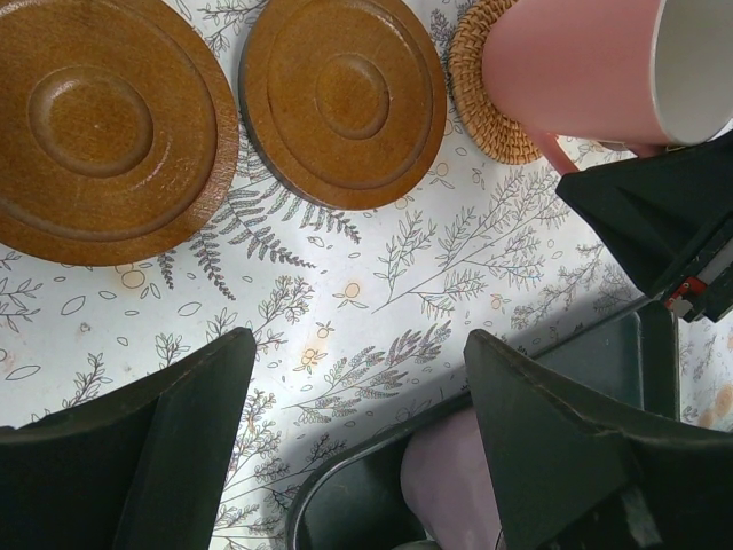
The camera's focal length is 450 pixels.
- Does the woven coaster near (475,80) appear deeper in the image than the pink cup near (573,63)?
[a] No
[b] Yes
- b
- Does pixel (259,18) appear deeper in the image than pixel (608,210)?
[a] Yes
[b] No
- b
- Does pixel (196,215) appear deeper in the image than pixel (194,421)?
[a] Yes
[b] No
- a
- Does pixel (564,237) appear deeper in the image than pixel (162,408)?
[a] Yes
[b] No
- a
